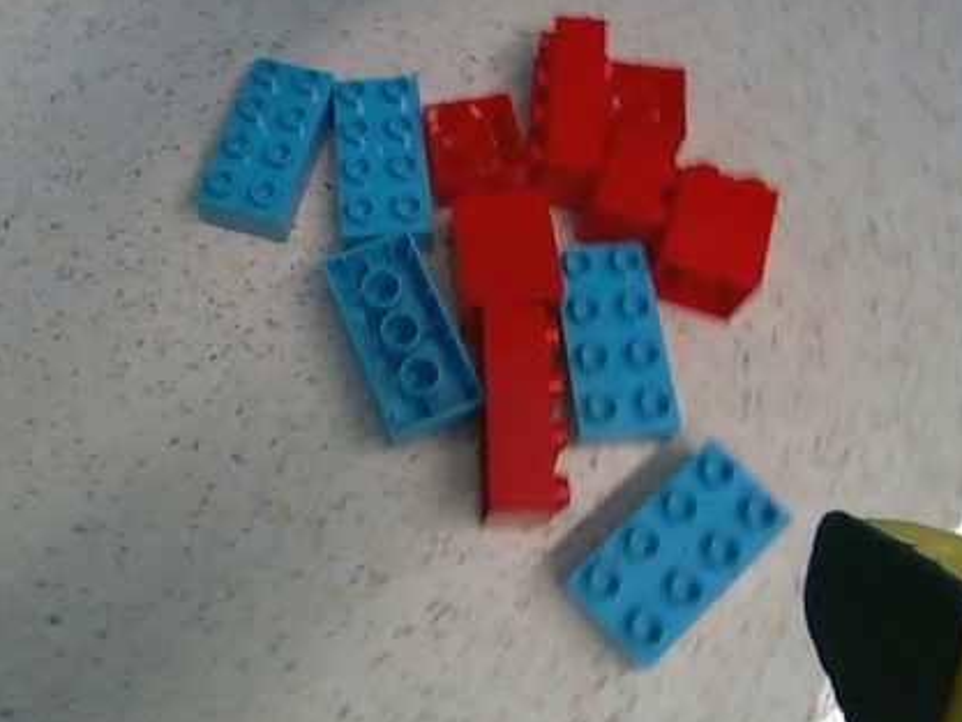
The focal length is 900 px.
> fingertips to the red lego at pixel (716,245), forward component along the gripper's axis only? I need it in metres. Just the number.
0.187
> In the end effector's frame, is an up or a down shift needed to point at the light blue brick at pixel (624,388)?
down
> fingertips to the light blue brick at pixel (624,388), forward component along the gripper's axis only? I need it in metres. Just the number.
0.161
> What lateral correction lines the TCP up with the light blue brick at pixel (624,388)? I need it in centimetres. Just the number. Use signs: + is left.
-7.7
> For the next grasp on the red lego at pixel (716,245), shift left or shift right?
right
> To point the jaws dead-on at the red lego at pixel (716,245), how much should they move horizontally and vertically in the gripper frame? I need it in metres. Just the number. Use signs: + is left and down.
(-0.108, 0.061)
